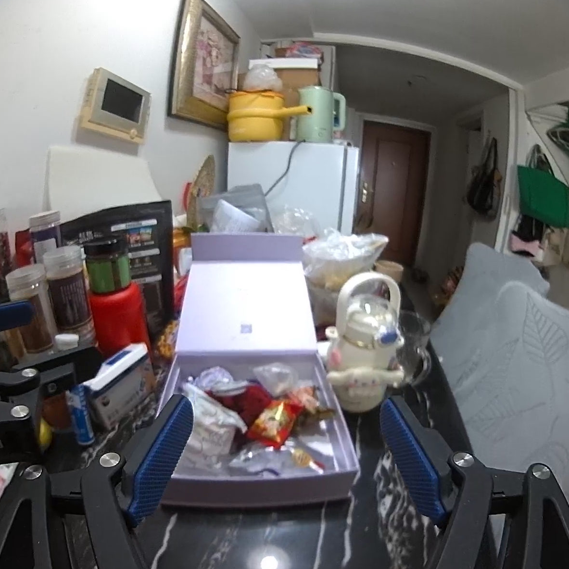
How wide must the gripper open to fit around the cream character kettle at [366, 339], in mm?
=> Best guess: 97 mm.
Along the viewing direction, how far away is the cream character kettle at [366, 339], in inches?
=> Around 14 in.
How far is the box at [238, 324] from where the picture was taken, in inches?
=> 19 in, roughly.
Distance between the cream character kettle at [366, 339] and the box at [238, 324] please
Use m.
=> Straight line: 0.21 m.
